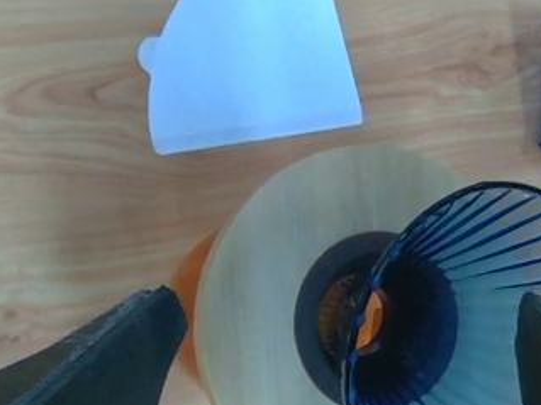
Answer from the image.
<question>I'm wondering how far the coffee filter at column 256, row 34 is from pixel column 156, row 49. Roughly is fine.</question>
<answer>roughly 0.05 meters</answer>
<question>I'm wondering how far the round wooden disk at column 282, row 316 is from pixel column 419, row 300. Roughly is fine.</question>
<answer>roughly 0.05 meters</answer>
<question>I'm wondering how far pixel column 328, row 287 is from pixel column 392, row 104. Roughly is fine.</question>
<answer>roughly 0.20 meters</answer>
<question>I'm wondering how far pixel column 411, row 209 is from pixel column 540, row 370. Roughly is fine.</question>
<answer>roughly 0.13 meters</answer>
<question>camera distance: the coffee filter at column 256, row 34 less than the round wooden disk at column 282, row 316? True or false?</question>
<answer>false</answer>
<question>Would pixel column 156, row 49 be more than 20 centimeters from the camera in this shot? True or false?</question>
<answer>true</answer>
